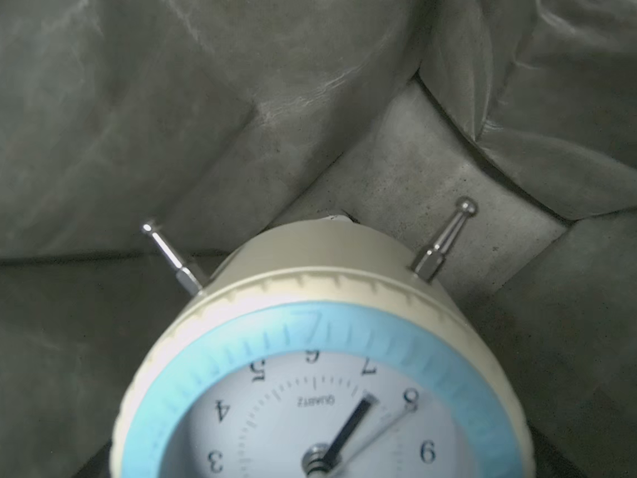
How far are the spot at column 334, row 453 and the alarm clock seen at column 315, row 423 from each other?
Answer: 0.007 m
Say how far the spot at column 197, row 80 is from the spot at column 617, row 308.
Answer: 0.232 m
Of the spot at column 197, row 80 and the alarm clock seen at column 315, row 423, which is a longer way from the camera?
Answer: the spot at column 197, row 80
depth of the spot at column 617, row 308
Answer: 0.210 m
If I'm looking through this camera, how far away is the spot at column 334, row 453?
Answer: 0.081 m
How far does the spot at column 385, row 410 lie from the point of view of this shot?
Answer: 0.080 m
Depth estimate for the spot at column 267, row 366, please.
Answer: 0.077 m
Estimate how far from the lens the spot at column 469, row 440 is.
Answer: 0.073 m
